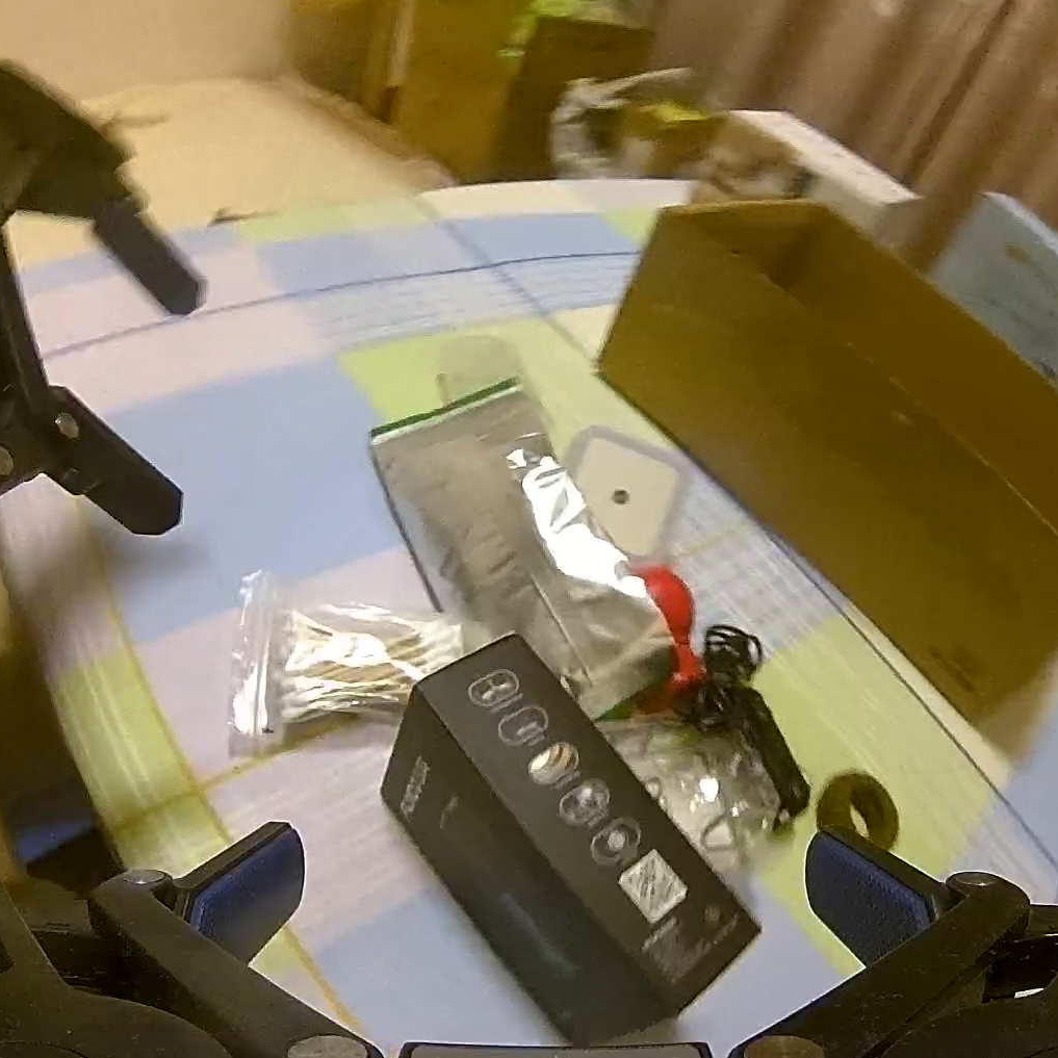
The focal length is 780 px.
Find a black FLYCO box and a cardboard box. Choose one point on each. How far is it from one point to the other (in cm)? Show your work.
Black FLYCO box: pixel (583, 885), depth ≈ 20.5 cm
Cardboard box: pixel (843, 396), depth ≈ 38.6 cm
Offset across the image ≈ 24.8 cm
Depth offset = 38.6 - 20.5 = 18.1 cm
Straight-line distance = √(offset across the image² + depth offset²) = √(24.8² + 18.1²) = 30.7 cm
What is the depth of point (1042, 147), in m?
1.06
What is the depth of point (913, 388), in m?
0.55
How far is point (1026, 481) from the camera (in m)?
0.51
